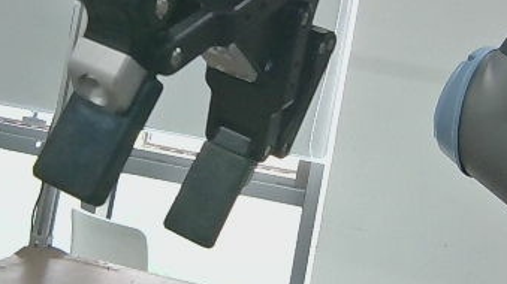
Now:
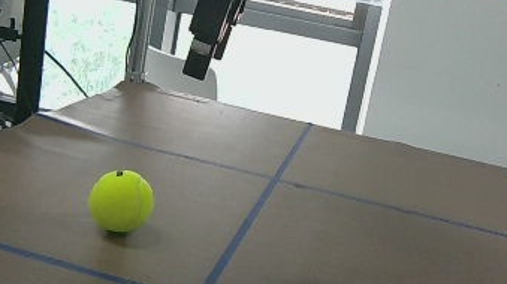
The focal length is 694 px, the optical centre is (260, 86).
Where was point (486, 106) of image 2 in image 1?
[435, 269]
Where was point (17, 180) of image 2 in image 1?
out of view
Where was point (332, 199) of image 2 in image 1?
out of view
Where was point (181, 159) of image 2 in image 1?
out of view
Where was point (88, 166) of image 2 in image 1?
out of view
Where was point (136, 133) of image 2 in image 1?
out of view
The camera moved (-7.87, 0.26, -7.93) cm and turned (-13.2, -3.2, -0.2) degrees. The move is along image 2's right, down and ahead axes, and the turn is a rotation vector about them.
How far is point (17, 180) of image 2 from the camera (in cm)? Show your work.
Same point in image 1: out of view, so can't triangulate
Depth by eye ≈ 84.7 cm
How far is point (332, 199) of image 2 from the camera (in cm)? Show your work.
Same point in image 1: out of view, so can't triangulate
Depth by eye ≈ 99.4 cm
